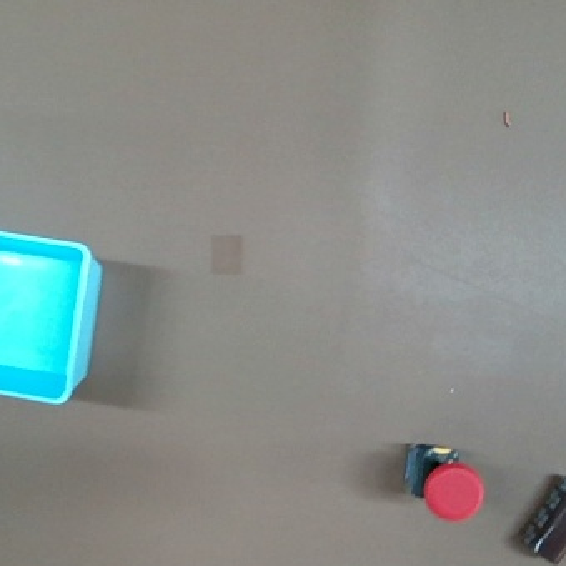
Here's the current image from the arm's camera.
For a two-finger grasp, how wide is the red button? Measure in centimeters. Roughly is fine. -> About 4 centimetres.
